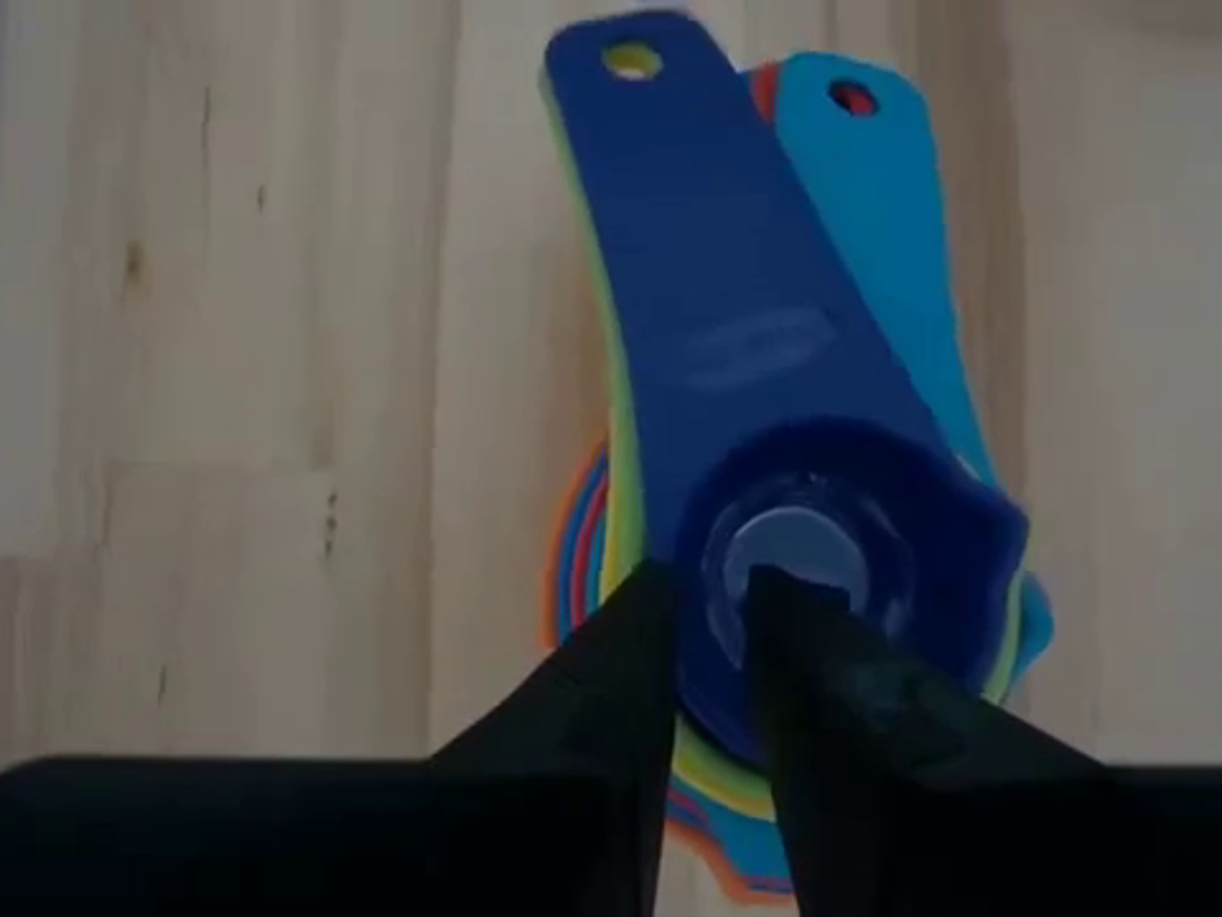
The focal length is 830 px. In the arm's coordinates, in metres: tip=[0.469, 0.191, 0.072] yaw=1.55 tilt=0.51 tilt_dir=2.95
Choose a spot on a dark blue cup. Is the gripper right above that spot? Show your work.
Dark blue cup: at (851, 546)
Going straight down, the gripper lands at: (717, 609)
Error right in the picture ≈ 0.022 m
Error up in the picture ≈ 0.009 m
Picture right, in the arm's axes = (cos(yaw), sin(yaw)) = (cos(1.55), sin(1.55)) = (0.021, 1.000)
Picture up, in the arm's axes = (-sin(yaw), cos(yaw)) = (-1.000, 0.021)
Move = error right × picture right + error up × picture up = 0.022 × (0.021, 1.000) + 0.009 × (-1.000, 0.021) = (-0.009, 0.022) m
Goal = tip + move = (0.469, 0.191) + (-0.009, 0.022) = (0.460, 0.213) m
Length of the move = √((-0.009)² + 0.022²) = 0.024 m
Lined up (within 0.02 m)? 0.024 ≥ 0.02, so no
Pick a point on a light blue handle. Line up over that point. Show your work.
Light blue handle: at (902, 233)
Going straight down, the gripper lands at: (717, 609)
Error right in the picture ≈ 0.032 m
Error up in the picture ≈ 0.060 m
Picture right, in the arm's axes = (cos(yaw), sin(yaw)) = (cos(1.55), sin(1.55)) = (0.021, 1.000)
Picture up, in the arm's axes = (-sin(yaw), cos(yaw)) = (-1.000, 0.021)
Move = error right × picture right + error up × picture up = 0.032 × (0.021, 1.000) + 0.060 × (-1.000, 0.021) = (-0.059, 0.033) m
Goal = tip + move = (0.469, 0.191) + (-0.059, 0.033) = (0.410, 0.224) m
Length of the move = √((-0.059)² + 0.033²) = 0.068 m
Lined up before moving (within 0.02 m)? 0.068 ≥ 0.02, so no
